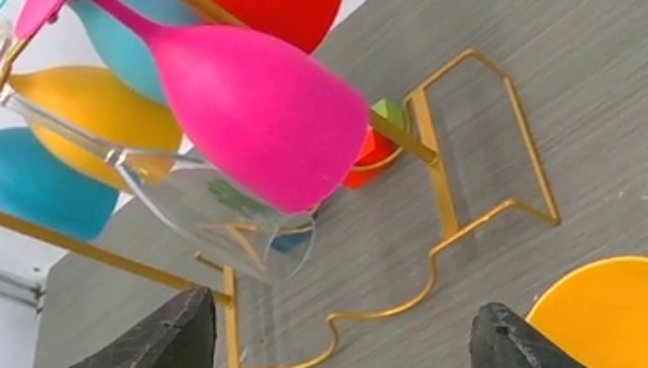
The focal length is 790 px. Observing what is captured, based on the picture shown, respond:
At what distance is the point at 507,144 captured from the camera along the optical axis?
58.9cm

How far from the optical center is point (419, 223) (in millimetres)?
621

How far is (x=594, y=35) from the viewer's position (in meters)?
0.574

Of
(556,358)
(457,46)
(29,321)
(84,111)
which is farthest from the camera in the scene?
(29,321)

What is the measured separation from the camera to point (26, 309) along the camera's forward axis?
1173mm

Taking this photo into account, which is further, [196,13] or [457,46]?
[457,46]

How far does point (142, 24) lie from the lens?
392 millimetres

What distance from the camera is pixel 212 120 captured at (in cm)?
39.2

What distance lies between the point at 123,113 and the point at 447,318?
269mm

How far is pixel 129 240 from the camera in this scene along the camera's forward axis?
98.5 centimetres

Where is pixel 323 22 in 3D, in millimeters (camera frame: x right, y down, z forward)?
(0, -98, 487)

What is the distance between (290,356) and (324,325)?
0.043 m

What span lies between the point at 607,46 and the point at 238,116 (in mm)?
306

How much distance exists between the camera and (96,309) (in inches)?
38.28

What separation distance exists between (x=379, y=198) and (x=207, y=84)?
30.7 centimetres

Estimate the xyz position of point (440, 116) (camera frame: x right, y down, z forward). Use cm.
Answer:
(9.8, -5.6, 65.7)

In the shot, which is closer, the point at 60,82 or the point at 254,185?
the point at 254,185

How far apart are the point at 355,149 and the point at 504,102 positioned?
9.31 inches

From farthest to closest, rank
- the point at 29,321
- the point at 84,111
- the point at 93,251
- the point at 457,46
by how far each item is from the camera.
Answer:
1. the point at 29,321
2. the point at 457,46
3. the point at 93,251
4. the point at 84,111

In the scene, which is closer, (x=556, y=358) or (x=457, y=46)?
(x=556, y=358)

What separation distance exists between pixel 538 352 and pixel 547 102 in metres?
0.495

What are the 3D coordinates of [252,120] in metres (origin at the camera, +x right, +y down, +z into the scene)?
(-0.035, -0.031, 0.390)

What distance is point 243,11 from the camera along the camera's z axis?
0.465 m
